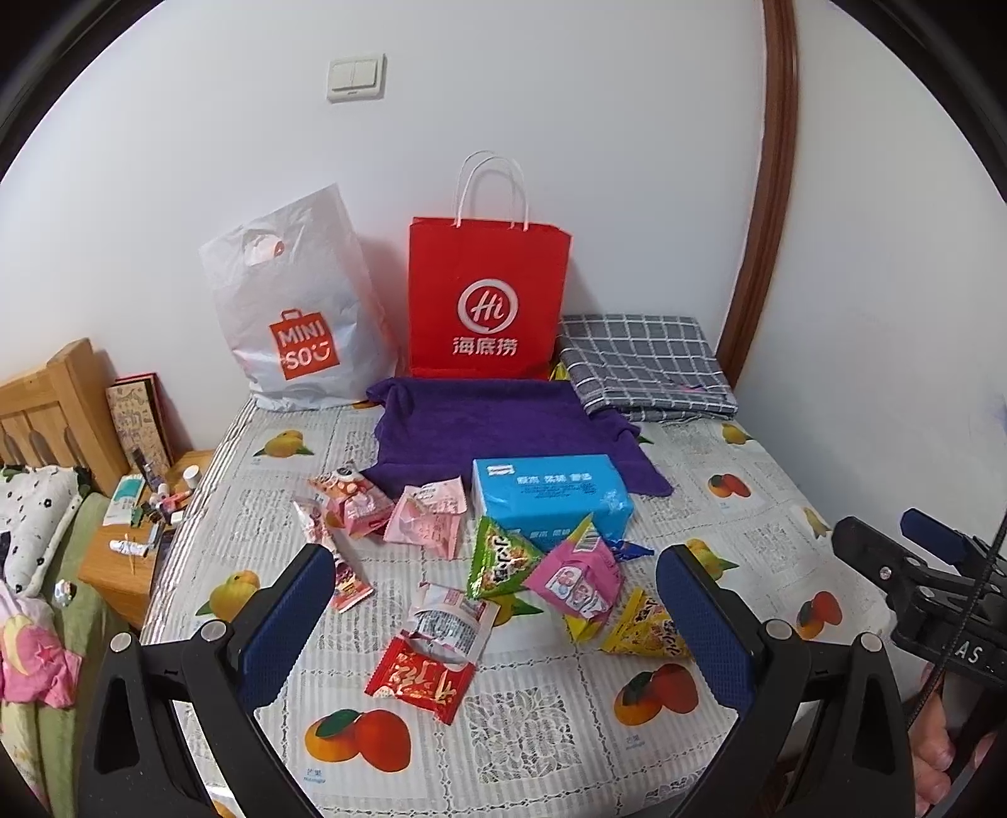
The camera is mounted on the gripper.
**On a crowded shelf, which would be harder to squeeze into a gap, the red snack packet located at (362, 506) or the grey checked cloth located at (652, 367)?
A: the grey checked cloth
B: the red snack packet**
A

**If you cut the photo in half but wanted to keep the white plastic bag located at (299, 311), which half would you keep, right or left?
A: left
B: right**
A

